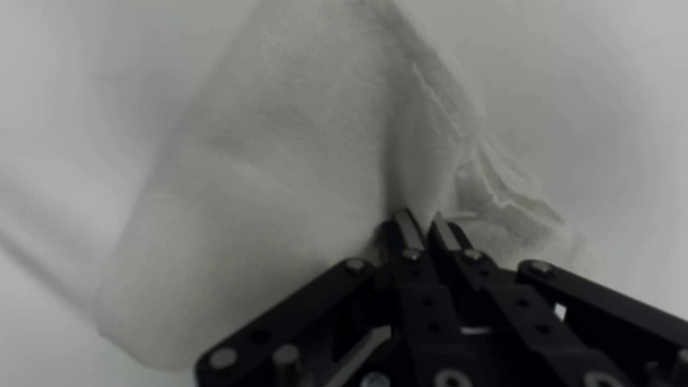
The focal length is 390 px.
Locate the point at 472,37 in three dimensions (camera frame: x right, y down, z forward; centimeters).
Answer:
(5.2, -6.6, 16.4)

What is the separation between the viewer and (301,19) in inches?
5.87

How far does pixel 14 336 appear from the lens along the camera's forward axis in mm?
166

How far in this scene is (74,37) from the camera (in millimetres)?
144

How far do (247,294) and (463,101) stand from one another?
124mm

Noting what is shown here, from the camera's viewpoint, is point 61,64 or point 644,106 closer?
point 61,64

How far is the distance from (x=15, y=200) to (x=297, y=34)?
127mm

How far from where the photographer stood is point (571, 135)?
0.600 ft

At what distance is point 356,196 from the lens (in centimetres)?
16.8

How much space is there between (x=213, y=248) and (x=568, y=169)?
0.167 meters

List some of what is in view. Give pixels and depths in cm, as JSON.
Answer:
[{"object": "towel", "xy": [269, 162], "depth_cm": 16.2}]

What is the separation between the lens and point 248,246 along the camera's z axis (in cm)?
16.8

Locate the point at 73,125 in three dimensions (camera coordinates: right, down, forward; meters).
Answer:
(-0.104, -0.027, 0.151)

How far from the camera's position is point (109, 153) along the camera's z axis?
0.155 m

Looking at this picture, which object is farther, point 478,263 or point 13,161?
point 13,161

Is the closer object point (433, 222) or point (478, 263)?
point (478, 263)

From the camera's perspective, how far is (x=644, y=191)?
0.644 feet

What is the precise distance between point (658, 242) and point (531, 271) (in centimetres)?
13.5
